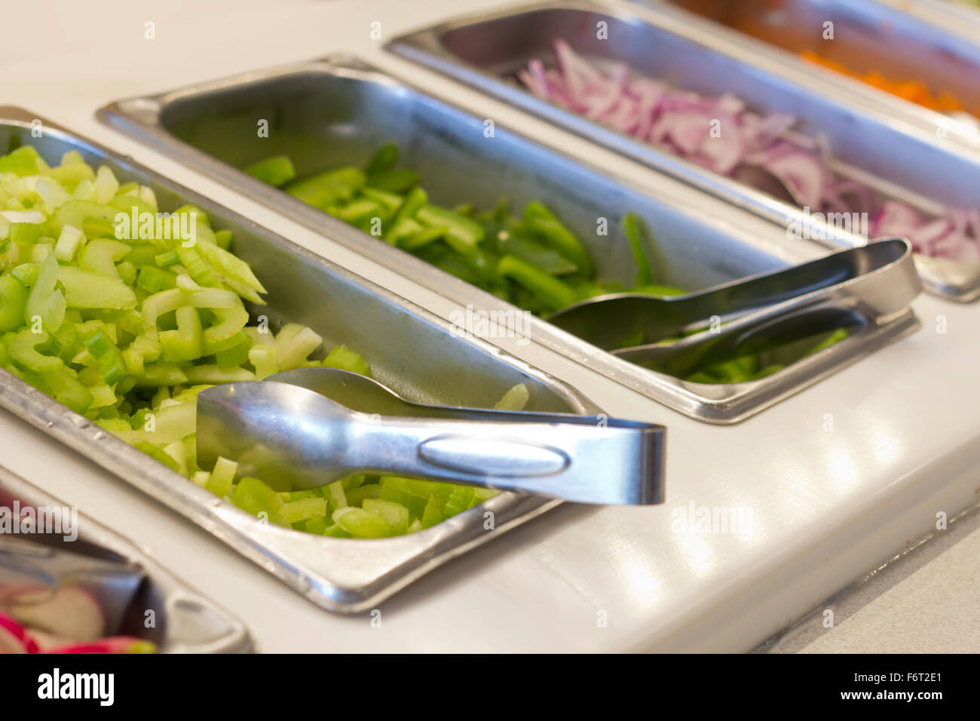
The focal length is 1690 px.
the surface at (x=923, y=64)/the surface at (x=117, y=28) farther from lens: The surface at (x=923, y=64)
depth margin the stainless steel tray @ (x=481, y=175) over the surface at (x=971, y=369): 14 centimetres
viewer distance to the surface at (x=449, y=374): 46 centimetres
